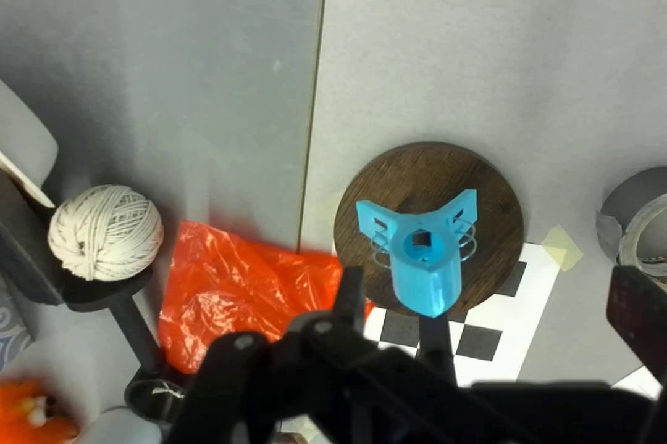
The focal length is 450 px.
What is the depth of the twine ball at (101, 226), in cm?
34.9
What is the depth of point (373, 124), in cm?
37.3
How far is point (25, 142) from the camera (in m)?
0.32
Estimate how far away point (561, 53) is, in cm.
34.7
